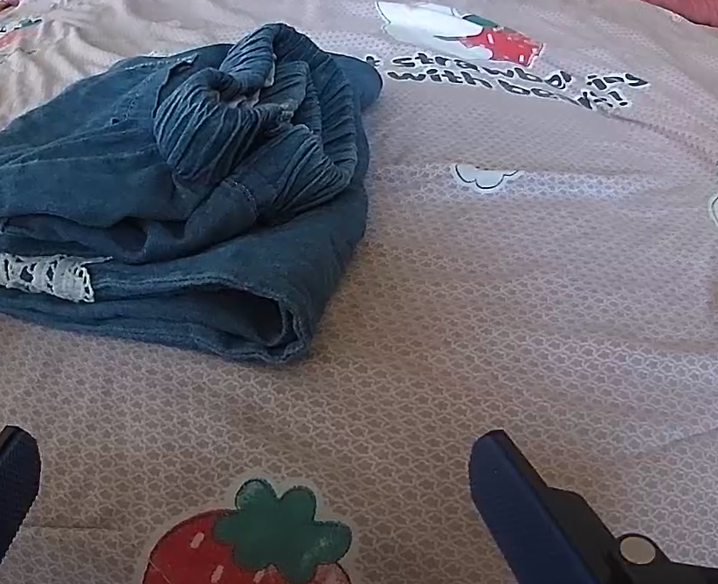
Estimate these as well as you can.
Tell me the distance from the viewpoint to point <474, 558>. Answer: Depth: 0.129 metres.
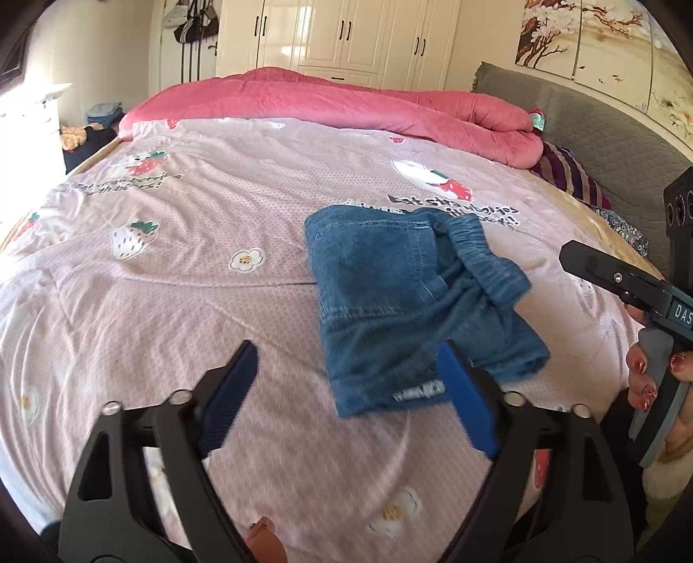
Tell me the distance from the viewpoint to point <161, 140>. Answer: Depth: 0.492 metres.
